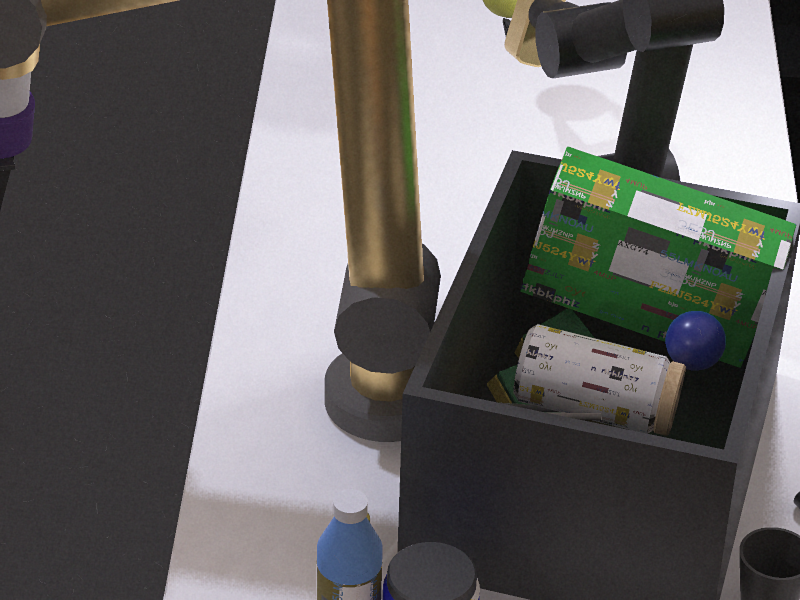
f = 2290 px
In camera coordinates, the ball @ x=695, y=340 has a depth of 2.1 m.
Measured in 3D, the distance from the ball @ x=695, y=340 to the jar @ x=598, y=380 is 0.1 m.
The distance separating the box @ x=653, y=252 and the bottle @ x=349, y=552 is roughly 0.5 m.
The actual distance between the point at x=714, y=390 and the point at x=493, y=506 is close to 0.4 m.
